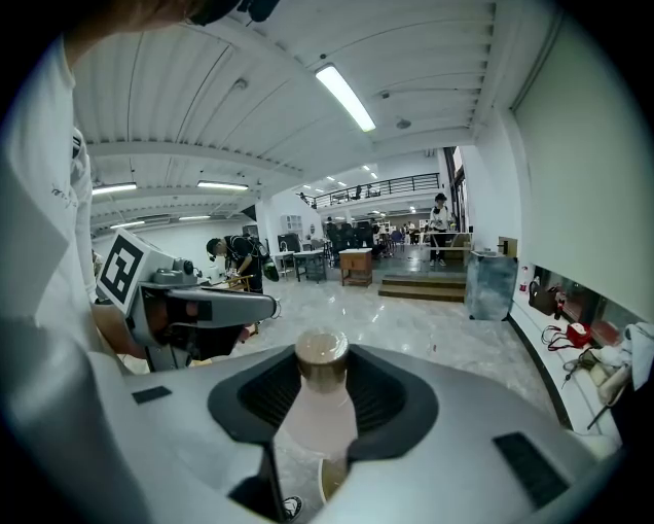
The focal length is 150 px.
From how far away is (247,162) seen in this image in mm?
2398

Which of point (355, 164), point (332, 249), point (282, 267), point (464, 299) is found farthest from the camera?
point (282, 267)

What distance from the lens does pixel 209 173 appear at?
256.1 cm

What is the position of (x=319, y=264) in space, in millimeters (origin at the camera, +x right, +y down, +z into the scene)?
(-193, 53, 3876)

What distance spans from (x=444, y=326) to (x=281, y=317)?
2.189 m

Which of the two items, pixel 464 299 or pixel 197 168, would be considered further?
pixel 197 168

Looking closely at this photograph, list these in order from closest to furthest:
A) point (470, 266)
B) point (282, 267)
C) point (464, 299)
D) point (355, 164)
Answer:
point (470, 266), point (464, 299), point (355, 164), point (282, 267)

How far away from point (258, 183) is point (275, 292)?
8.051 ft

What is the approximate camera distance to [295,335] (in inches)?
68.84

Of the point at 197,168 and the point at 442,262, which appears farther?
the point at 442,262

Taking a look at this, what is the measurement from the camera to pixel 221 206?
4704mm

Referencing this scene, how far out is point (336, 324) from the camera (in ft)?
6.174

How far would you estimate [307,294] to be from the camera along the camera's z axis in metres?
3.010

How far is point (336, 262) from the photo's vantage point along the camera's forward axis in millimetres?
4107

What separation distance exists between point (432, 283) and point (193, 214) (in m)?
6.970

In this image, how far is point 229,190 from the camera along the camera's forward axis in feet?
11.634

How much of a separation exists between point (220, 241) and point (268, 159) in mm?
2085

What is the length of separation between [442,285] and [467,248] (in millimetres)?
988

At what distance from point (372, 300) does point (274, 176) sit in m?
3.471

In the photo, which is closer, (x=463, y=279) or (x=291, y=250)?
(x=463, y=279)

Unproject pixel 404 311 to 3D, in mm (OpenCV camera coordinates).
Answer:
(1077, 681, 1961)

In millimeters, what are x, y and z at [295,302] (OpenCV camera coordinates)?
(-565, 722, 2709)

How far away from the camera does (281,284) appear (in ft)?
12.610
